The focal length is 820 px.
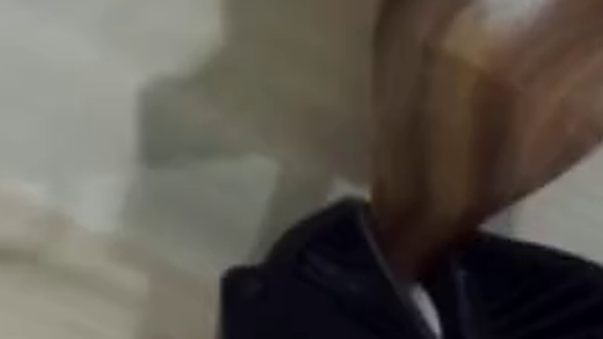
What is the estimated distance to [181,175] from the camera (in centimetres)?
22.1

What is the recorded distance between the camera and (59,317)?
0.232 meters

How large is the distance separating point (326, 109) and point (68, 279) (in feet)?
0.284

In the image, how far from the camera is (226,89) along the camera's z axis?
0.702 ft

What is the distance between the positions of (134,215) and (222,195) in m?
0.025

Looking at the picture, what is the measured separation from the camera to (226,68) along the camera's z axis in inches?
8.33

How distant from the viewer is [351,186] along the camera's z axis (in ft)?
0.767

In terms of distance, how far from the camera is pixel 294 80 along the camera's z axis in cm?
21.7

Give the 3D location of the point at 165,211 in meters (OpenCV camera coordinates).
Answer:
(-0.038, 0.012, 0.225)

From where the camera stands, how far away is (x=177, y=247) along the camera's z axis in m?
0.231

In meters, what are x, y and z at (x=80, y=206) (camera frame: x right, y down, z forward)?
(-0.060, 0.010, 0.219)

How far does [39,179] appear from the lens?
0.699 ft

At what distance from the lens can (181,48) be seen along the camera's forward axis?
8.13 inches

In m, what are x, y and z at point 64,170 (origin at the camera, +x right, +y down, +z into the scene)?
(-0.063, 0.000, 0.213)
